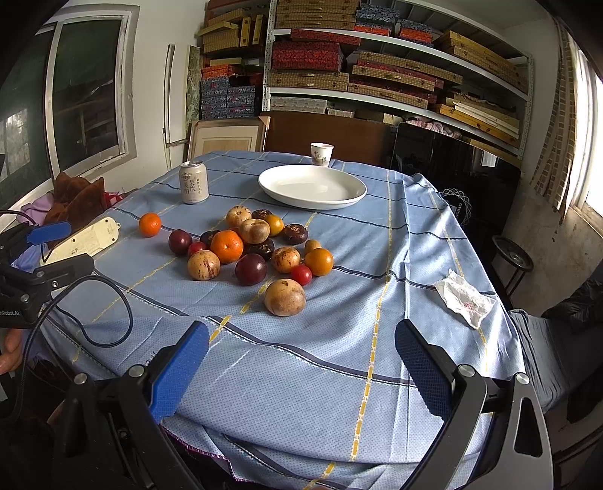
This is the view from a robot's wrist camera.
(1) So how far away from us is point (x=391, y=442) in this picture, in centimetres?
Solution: 14.2 cm.
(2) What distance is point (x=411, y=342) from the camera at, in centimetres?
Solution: 9.0 cm.
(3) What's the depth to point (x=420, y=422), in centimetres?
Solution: 15.6 cm.
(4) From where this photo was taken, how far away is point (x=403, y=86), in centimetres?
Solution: 109.3 cm.
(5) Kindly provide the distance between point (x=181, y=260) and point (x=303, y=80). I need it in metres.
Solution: 1.470 m.
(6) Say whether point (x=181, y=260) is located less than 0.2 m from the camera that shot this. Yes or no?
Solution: No.
